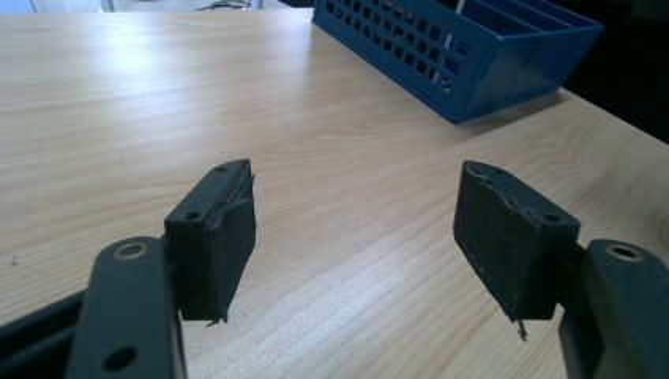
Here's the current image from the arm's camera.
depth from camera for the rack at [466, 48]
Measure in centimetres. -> 32.1 centimetres from the camera.
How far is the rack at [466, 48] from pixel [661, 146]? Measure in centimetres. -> Approximately 30.5 centimetres.
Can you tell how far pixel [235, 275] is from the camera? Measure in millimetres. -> It's about 89 millimetres away.
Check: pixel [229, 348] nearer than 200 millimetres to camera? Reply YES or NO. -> YES
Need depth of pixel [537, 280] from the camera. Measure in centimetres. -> About 7.6 centimetres.
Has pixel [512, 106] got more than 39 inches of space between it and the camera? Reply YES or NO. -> NO
